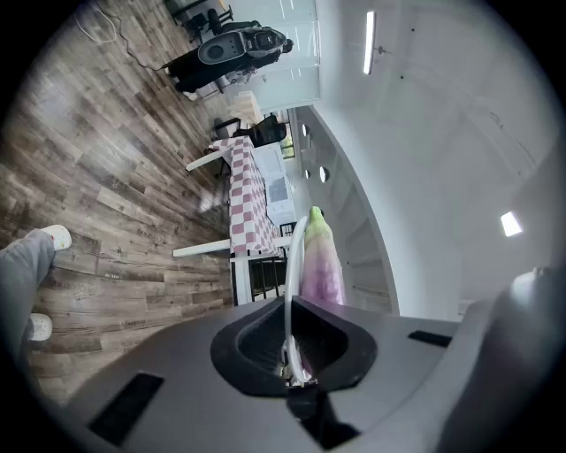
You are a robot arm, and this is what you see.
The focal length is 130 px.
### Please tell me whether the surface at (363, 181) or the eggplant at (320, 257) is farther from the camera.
the surface at (363, 181)

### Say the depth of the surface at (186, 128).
approximately 3.7 ft

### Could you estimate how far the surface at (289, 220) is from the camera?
approximately 4.6 ft

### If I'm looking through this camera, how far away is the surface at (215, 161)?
approximately 5.8 ft

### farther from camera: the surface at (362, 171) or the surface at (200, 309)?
the surface at (362, 171)

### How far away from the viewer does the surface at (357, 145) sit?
approximately 7.4 ft

